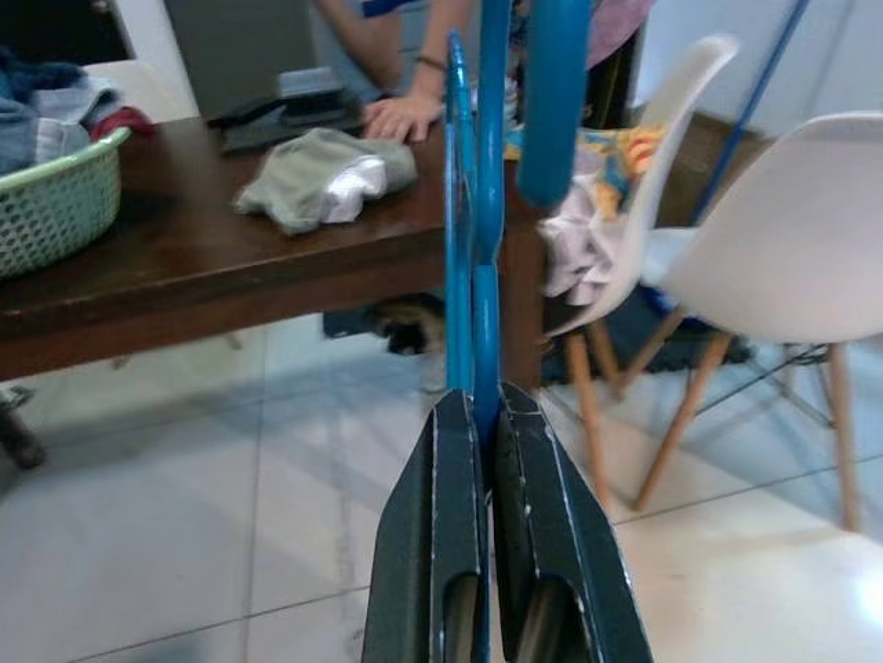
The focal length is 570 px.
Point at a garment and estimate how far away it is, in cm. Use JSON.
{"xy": [313, 180], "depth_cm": 51.9}
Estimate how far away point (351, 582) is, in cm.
95.3
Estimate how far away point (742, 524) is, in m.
0.988
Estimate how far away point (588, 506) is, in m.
0.075
